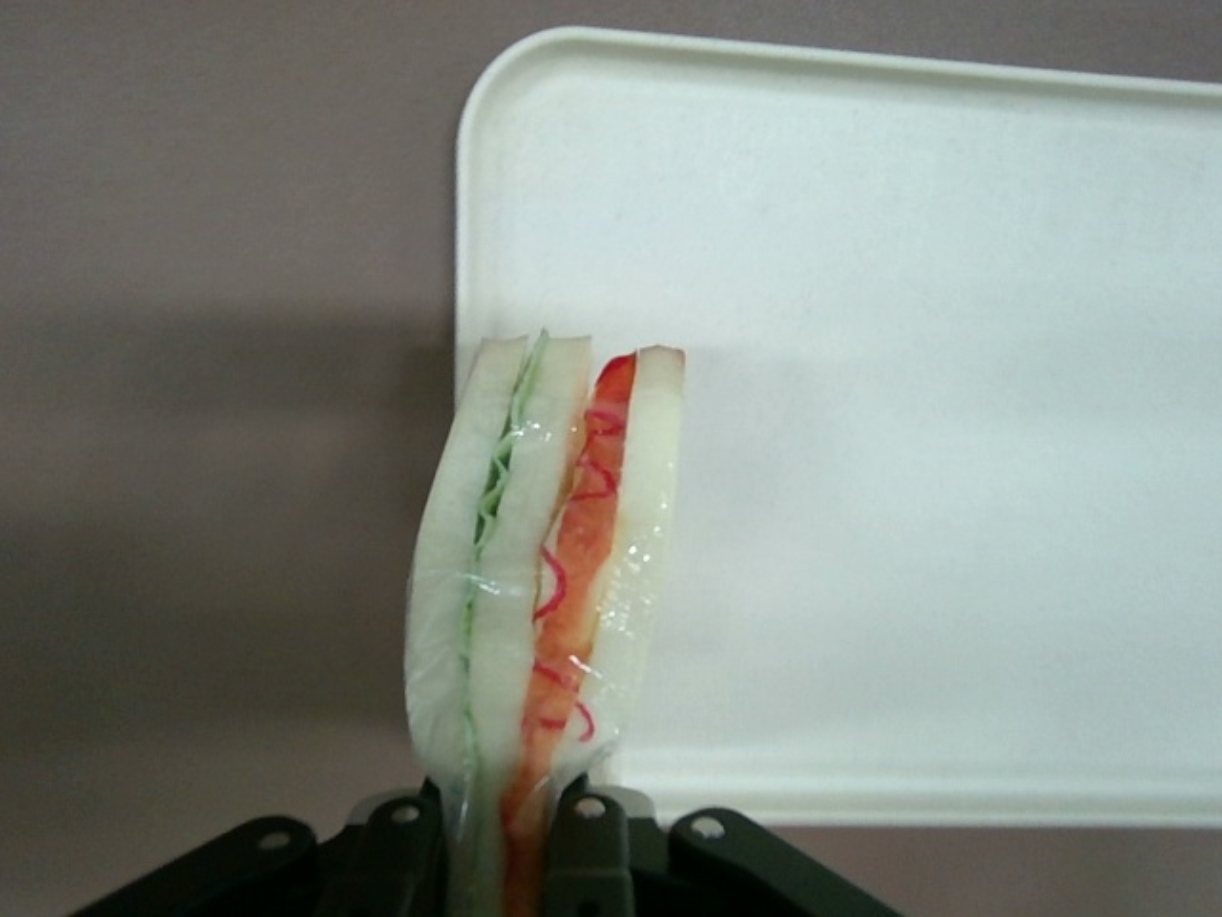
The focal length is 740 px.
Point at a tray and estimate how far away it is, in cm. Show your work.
Position in the image: (917, 383)
Endpoints: (836, 823), (842, 55)
Apparent span = sqrt((842 - 836)^2 + (823 - 55)^2) = 768 px
True span ≈ 27.5 cm
Depth = focal length * true span / apparent span = 740 * 27.5 / 768 = 26.5 cm
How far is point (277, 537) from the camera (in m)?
0.253
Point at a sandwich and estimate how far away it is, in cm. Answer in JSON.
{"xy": [545, 574], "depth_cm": 13.7}
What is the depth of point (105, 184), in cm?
22.1
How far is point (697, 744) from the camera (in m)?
0.281
